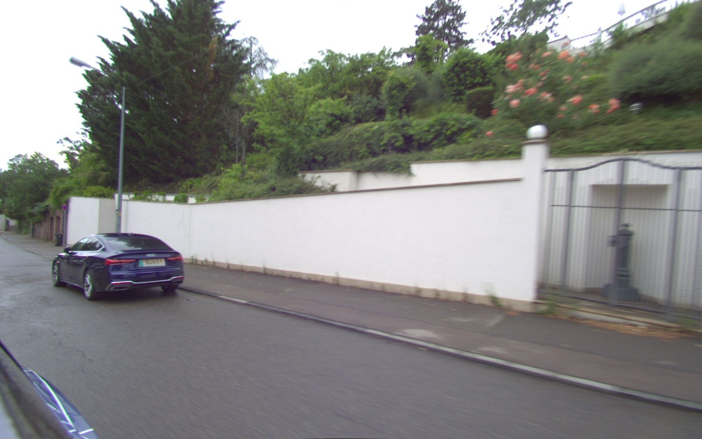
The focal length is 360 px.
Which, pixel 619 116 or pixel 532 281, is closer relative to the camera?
pixel 532 281

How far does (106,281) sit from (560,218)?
9286mm

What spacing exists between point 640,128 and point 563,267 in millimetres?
2959

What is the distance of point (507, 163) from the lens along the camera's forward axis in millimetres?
8210

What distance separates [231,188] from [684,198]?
11629mm

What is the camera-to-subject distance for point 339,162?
12.3 metres

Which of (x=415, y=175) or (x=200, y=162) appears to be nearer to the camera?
(x=415, y=175)

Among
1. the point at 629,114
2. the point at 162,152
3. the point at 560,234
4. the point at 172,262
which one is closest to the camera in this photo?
the point at 560,234

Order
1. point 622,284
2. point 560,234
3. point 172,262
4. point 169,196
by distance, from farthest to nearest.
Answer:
1. point 169,196
2. point 172,262
3. point 560,234
4. point 622,284

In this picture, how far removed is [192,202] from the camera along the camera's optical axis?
52.0 ft

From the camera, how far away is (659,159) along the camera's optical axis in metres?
6.56

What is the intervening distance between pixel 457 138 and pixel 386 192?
348cm

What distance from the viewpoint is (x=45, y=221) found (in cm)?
3764

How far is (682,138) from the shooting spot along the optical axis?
647 cm

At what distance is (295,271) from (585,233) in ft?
22.6

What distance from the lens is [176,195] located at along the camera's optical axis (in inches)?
651

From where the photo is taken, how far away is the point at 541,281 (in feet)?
21.0

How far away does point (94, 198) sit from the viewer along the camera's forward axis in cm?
2262

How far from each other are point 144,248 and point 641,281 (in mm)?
10009

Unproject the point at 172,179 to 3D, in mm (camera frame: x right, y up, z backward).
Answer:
(-9358, 2058, -19668)

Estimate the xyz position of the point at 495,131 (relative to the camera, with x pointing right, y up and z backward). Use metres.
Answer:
(3.85, 2.15, -9.32)

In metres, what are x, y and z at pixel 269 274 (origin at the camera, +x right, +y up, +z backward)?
(-2.26, -1.61, -10.77)

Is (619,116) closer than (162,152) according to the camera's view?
Yes
